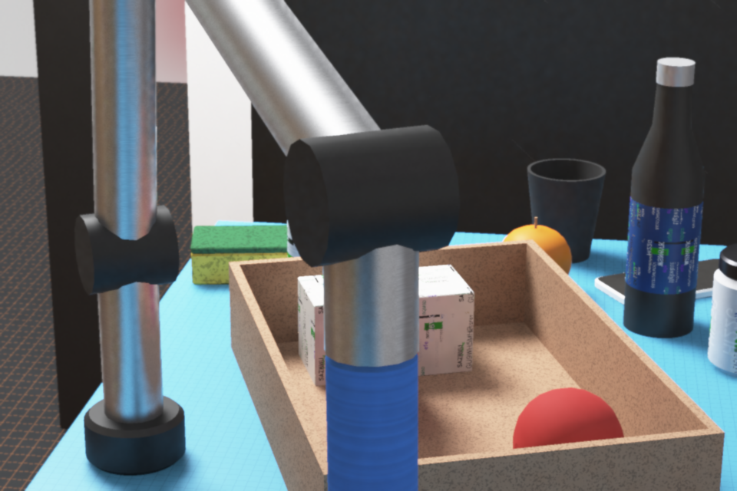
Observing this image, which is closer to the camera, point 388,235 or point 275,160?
point 388,235

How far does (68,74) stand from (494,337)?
72.41 inches

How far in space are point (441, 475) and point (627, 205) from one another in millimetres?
881

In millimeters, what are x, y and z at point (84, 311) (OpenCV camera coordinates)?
(-556, 130, 3192)

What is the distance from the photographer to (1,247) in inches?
169.97

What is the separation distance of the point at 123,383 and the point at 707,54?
879mm

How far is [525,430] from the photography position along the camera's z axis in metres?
1.069

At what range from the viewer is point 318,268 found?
1336mm

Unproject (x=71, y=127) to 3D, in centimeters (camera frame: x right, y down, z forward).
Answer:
(-55.9, -22.2, 306.8)

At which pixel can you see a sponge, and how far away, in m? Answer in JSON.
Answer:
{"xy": [232, 248], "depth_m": 1.474}

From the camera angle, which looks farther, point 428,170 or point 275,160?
point 275,160

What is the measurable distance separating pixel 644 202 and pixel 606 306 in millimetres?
134

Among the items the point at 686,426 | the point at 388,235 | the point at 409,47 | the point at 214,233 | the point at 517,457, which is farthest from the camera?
the point at 409,47

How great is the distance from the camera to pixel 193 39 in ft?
9.195

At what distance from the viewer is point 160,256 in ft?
3.588

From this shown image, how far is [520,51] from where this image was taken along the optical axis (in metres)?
1.780

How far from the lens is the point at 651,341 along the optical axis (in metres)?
1.367

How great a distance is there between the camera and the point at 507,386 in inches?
50.06
